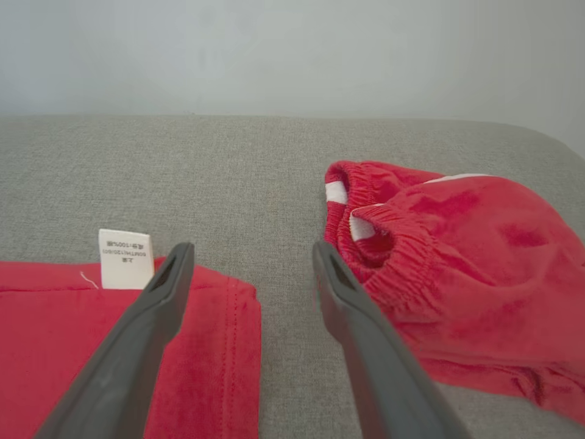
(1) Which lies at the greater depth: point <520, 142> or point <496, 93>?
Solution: point <496, 93>
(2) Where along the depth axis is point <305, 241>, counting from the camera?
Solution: 20.3 centimeters
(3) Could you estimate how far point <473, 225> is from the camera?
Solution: 17.1 centimeters
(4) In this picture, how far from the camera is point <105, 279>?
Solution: 15.0 centimeters
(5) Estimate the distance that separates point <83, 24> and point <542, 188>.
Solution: 53.3 centimeters
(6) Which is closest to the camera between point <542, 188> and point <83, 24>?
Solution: point <542, 188>
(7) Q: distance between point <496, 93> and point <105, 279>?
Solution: 51.7 centimeters
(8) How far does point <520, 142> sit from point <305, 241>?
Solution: 28.5 centimeters
